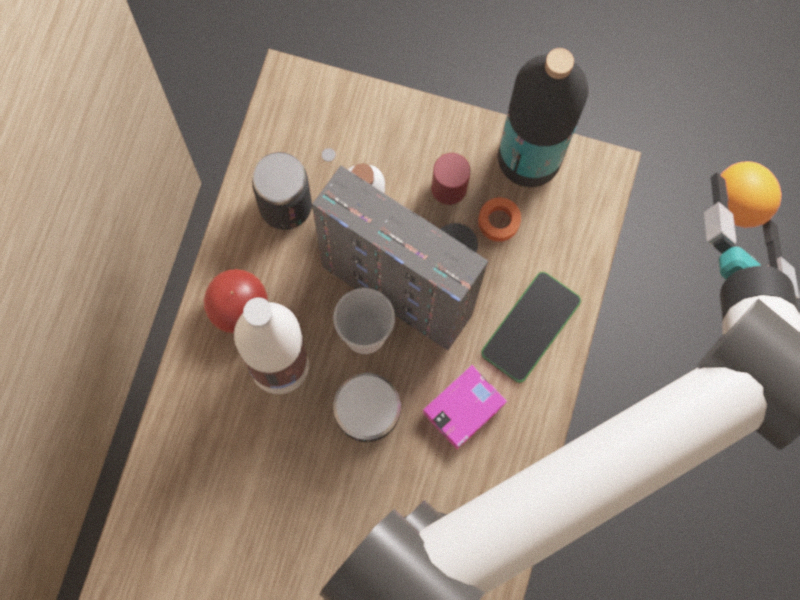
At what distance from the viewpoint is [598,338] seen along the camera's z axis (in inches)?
98.33

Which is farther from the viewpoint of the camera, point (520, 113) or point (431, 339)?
point (431, 339)

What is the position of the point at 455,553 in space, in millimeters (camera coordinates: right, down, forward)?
(48, 219, 1124)

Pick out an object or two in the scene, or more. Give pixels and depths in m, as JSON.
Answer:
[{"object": "cylinder", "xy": [450, 178], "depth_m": 1.682}, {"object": "box", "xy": [464, 407], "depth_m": 1.655}]

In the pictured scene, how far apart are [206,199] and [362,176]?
0.99 meters

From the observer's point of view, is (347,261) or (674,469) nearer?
(674,469)

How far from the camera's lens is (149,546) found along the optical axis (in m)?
1.64

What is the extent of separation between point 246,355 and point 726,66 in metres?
1.51

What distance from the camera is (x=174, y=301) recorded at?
2504mm

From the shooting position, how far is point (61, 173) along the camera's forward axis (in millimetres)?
1751

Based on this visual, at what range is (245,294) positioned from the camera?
5.380ft

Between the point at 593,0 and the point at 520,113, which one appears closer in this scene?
the point at 520,113

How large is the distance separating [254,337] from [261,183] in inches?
9.86

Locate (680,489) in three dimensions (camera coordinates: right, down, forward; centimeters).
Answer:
(52.3, 35.3, 243.0)

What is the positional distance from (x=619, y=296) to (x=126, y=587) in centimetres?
123.3

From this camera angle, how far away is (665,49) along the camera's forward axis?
2.64 meters

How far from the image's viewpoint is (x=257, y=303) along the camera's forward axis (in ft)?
4.60

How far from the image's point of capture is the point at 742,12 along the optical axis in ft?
8.74
